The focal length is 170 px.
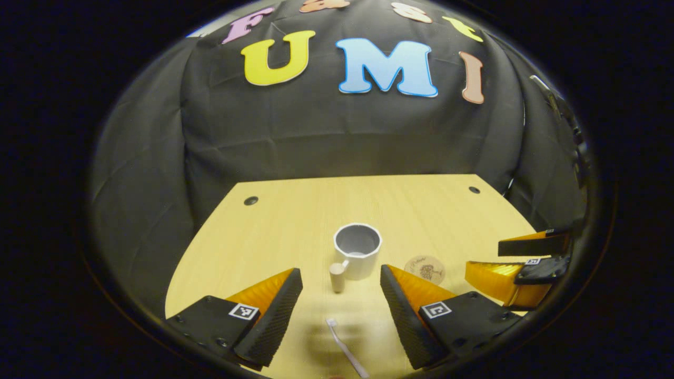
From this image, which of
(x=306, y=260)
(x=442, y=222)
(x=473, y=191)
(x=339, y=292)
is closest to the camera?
(x=339, y=292)

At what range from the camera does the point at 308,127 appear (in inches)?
24.67

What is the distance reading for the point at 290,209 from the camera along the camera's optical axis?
0.516 m

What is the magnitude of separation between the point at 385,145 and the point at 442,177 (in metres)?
0.325

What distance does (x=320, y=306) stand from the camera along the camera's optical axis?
0.802ft

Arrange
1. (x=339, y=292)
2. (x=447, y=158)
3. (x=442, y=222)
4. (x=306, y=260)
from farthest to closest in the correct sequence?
(x=447, y=158)
(x=442, y=222)
(x=306, y=260)
(x=339, y=292)

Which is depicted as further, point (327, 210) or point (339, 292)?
point (327, 210)

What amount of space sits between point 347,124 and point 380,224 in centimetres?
44.5

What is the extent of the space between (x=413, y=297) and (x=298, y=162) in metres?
0.707

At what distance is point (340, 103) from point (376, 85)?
6.73 inches

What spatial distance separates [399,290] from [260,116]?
2.557ft

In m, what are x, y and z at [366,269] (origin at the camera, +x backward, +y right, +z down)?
(-0.276, 0.052, 0.158)

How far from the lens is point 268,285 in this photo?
0.318 feet

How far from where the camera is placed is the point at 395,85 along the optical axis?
1.645 feet

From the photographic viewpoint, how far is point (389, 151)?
65.8cm

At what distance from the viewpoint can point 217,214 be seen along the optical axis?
0.489 metres

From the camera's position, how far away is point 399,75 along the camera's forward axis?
0.469 m

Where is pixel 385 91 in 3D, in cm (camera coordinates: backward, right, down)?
(-52.2, 18.7, -44.9)

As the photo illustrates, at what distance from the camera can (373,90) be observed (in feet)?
1.728

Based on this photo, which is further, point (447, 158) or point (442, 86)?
point (447, 158)

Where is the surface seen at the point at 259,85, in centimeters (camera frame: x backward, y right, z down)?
(-51.5, -32.9, -51.8)

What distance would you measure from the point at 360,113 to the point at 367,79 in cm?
16.9

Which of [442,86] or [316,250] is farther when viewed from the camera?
[442,86]
